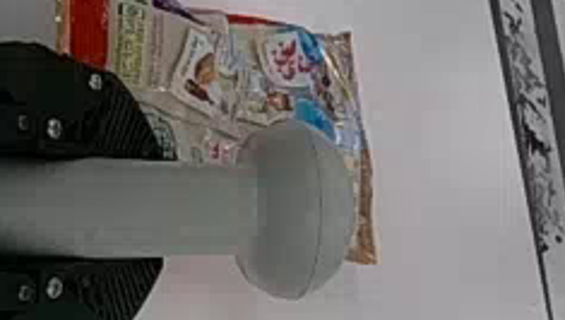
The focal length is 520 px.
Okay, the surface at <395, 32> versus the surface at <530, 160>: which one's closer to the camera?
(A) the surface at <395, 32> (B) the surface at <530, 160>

A

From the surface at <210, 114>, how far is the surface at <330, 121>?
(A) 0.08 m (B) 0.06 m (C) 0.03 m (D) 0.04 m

A

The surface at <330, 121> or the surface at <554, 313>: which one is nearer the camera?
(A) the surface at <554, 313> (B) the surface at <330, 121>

B

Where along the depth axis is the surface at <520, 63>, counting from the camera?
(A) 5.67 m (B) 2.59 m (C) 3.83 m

B

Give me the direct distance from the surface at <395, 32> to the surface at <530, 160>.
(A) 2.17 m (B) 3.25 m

A

